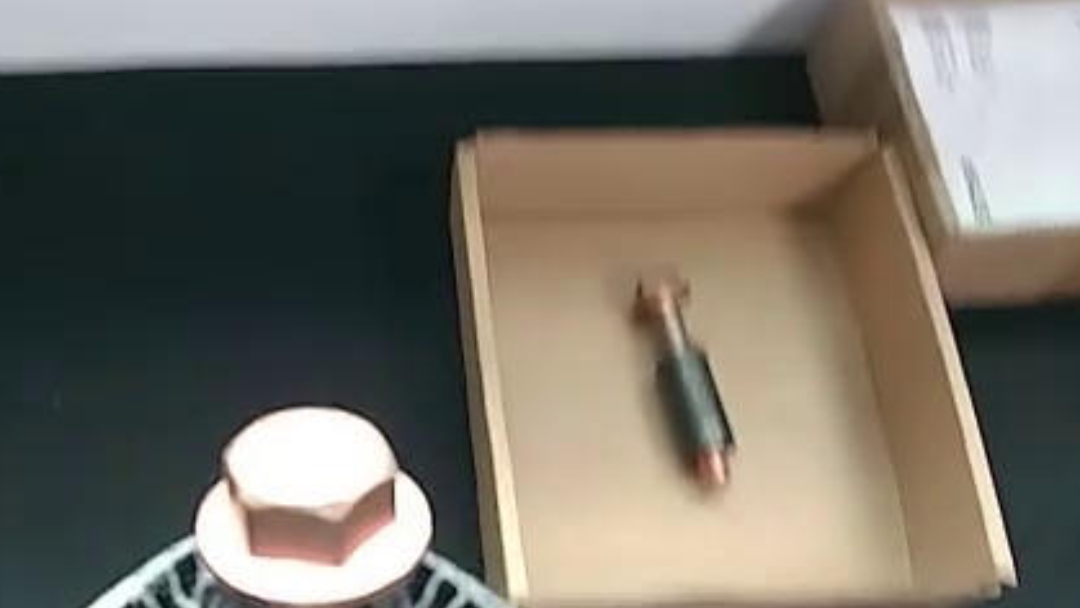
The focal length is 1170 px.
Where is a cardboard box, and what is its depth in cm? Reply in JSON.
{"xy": [501, 403], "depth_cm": 36.1}
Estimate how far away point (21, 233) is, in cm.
38.8
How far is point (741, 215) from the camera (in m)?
0.43
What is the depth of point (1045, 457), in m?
0.41
